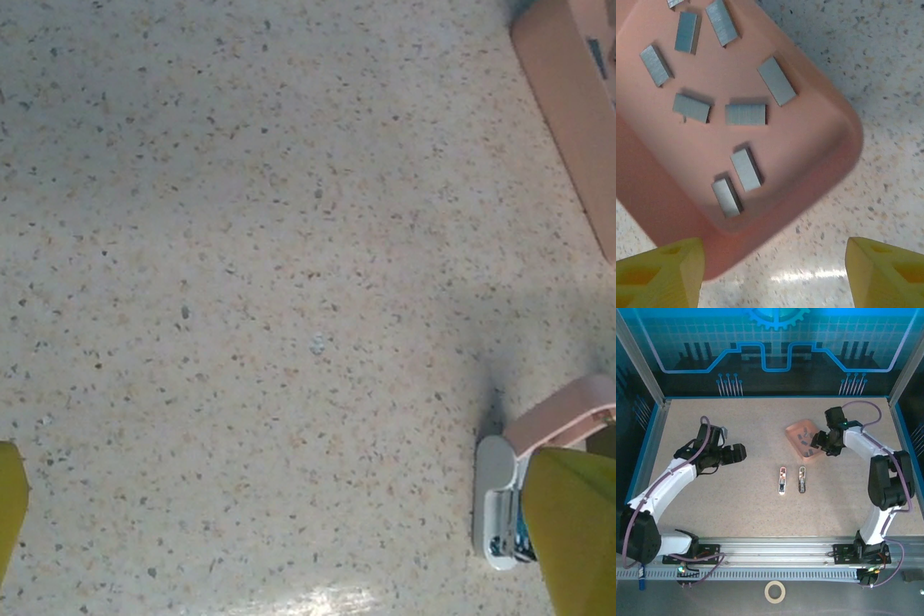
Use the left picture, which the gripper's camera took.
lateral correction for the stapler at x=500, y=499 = Right
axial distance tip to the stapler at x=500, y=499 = 12.8cm
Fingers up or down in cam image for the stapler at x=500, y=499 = Down
